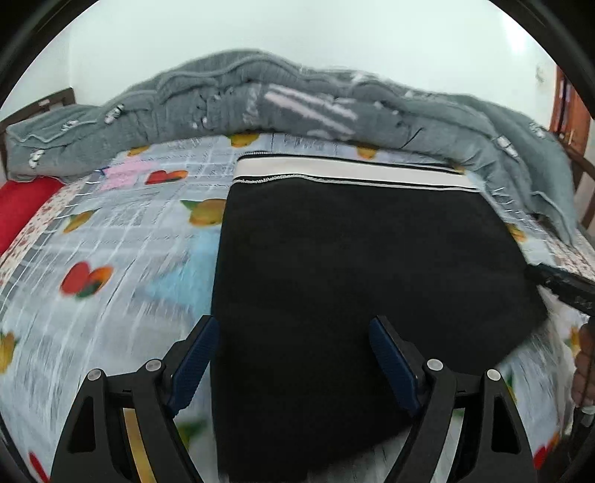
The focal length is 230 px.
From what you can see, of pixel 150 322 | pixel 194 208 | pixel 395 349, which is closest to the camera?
pixel 395 349

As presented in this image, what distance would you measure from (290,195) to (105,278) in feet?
0.67

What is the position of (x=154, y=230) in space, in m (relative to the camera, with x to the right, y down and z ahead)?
(-0.156, -0.032, 0.222)

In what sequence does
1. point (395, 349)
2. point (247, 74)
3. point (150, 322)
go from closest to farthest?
point (395, 349)
point (150, 322)
point (247, 74)

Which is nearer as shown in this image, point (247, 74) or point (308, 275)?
point (308, 275)

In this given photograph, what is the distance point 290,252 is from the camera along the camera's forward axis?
165 millimetres

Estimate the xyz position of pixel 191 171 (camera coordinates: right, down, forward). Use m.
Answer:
(-0.178, -0.150, 0.350)

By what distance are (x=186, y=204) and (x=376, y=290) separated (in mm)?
239

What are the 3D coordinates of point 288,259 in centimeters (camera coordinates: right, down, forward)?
(-0.4, 0.1, 16.1)

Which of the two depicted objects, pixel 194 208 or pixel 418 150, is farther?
pixel 418 150

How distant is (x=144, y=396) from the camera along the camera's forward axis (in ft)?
0.17

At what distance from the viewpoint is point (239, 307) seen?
0.14 metres

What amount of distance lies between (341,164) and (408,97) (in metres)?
0.32

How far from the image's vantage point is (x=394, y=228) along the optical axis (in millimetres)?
185

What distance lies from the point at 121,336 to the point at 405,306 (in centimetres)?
20.5

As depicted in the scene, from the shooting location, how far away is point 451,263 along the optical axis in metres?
0.16

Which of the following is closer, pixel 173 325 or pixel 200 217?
pixel 173 325

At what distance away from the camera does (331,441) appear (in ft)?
0.28

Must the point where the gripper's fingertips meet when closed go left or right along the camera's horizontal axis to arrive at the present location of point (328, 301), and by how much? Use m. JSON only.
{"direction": "right", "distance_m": 0.022}

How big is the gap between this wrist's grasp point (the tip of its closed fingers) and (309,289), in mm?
24

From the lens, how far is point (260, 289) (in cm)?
14.5

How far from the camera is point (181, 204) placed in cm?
25.9

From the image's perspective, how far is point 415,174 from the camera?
0.24m

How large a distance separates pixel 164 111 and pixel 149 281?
1.465 feet

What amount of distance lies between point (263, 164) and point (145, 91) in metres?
0.45

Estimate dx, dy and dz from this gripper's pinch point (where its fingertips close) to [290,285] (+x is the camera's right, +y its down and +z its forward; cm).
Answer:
(-0.2, -1.7, 1.7)

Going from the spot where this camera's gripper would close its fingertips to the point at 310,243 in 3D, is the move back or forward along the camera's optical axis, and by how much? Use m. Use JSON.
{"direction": "forward", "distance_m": 0.041}
